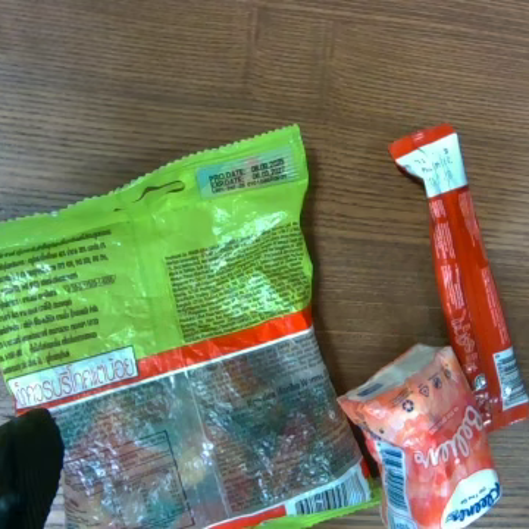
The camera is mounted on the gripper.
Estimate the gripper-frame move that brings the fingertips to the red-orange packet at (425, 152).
5.8 centimetres right, 2.2 centimetres up, 15.1 centimetres forward
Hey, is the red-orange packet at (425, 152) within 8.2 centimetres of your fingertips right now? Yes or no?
no
